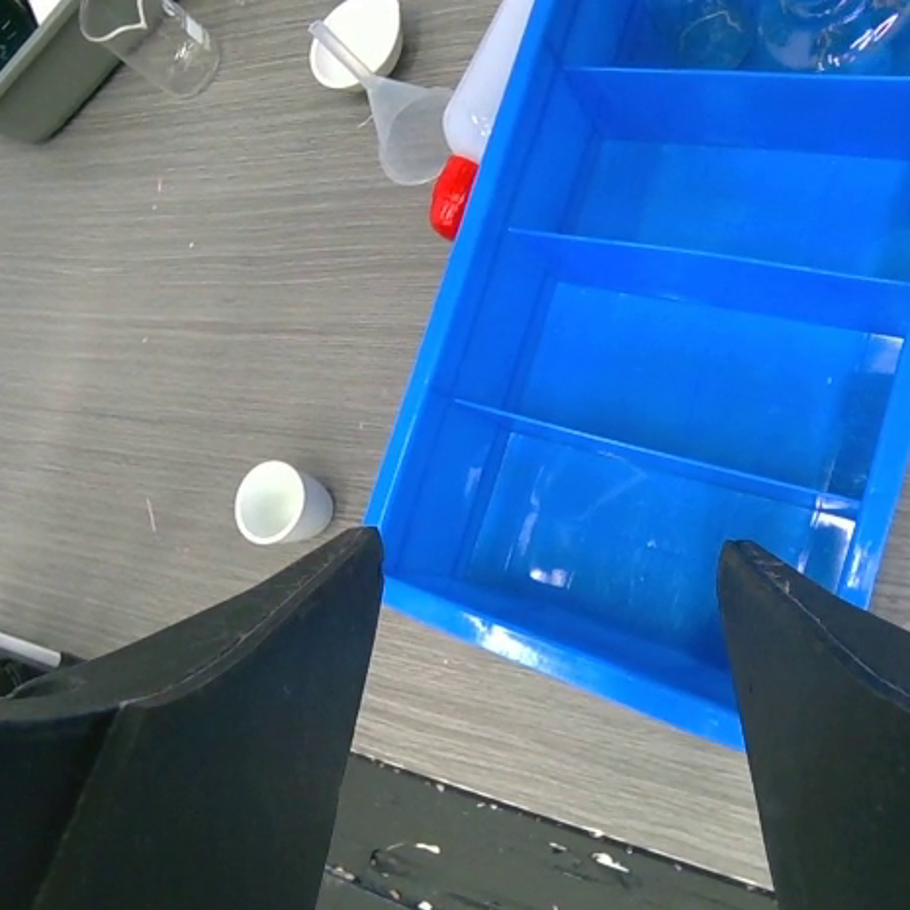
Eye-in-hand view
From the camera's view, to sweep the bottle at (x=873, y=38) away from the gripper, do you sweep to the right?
yes

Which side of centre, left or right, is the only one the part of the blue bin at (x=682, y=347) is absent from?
left

